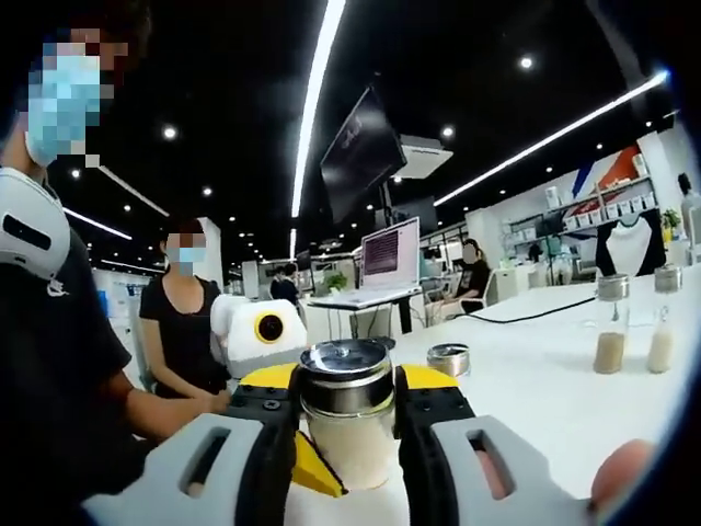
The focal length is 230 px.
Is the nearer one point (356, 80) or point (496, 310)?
point (496, 310)

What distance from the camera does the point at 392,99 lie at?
221.8 cm

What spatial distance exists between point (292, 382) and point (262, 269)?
611.0 centimetres

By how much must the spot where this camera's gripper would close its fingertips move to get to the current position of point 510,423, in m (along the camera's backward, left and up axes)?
(-0.018, -0.152, -0.106)

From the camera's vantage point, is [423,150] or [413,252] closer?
[413,252]

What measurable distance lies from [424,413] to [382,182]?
2.471ft

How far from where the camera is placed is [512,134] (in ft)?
8.563

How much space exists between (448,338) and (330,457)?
49.3cm

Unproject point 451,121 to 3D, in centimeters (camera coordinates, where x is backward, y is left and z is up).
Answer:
(-256.6, -144.9, 199.5)

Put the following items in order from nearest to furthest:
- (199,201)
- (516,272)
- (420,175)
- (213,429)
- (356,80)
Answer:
1. (213,429)
2. (356,80)
3. (516,272)
4. (420,175)
5. (199,201)

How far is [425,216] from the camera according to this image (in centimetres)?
191.8

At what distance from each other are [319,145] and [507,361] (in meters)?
3.377

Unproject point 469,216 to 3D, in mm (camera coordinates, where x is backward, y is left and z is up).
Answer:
(-5126, -3006, 1163)

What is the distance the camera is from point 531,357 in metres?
0.266

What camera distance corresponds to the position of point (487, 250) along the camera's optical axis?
4739 millimetres

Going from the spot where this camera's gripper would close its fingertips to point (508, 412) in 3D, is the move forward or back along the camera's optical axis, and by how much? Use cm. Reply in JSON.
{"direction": "forward", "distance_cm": 3.8}

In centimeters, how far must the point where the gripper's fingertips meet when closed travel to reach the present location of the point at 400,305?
78.9

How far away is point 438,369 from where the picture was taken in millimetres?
189

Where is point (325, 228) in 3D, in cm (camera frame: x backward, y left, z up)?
(-559.2, 55.3, 84.6)

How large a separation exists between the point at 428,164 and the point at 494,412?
3501mm

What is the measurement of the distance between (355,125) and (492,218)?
5.233 m

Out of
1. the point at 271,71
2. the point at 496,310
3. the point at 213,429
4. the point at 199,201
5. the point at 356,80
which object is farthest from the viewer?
the point at 199,201

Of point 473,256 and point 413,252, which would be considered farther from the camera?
point 473,256

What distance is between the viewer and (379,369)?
0.303 feet

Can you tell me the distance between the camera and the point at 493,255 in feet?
15.228

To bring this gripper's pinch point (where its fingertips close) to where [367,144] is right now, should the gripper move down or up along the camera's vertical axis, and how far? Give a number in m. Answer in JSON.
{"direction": "up", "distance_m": 0.471}

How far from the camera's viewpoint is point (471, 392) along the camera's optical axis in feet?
0.779
